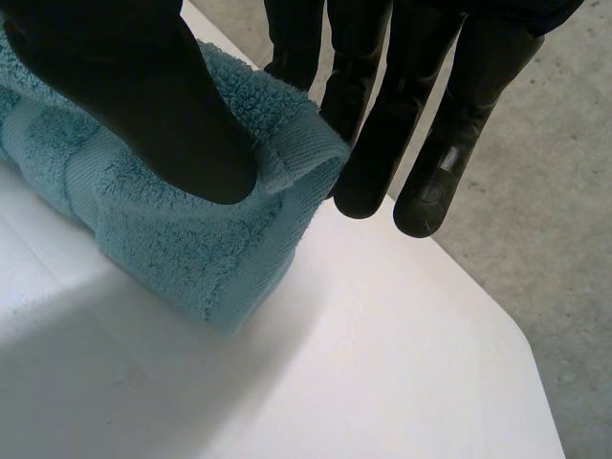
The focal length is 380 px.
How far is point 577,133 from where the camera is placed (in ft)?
1.734

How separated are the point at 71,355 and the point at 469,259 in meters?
0.610

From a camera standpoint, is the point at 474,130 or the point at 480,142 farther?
the point at 480,142

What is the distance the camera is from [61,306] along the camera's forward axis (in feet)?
0.514

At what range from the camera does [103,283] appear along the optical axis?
0.581 ft

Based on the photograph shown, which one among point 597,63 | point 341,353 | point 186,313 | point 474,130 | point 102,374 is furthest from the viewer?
point 597,63

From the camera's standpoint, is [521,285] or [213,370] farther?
[521,285]

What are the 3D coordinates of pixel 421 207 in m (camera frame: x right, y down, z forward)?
(0.036, -0.006, 0.113)

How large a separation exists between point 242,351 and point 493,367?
344 millimetres

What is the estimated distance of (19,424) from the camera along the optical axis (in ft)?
0.402

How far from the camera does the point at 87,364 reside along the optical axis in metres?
0.148

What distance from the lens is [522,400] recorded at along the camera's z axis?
1.367 ft

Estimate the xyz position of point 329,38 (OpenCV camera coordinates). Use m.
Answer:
(0.044, -0.310, 0.619)

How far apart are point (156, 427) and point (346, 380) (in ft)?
0.429

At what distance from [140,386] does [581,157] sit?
2.043 feet

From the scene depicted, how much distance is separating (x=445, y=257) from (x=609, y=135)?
0.913ft

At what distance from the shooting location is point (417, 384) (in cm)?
29.5

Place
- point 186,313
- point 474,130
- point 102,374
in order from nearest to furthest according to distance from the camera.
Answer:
1. point 474,130
2. point 102,374
3. point 186,313

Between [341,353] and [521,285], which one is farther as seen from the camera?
[521,285]

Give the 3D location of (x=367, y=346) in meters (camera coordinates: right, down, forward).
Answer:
(0.049, 0.092, 0.287)

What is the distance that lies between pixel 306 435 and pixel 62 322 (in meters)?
0.129

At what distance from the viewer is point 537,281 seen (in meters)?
0.598

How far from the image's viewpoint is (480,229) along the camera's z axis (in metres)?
0.611
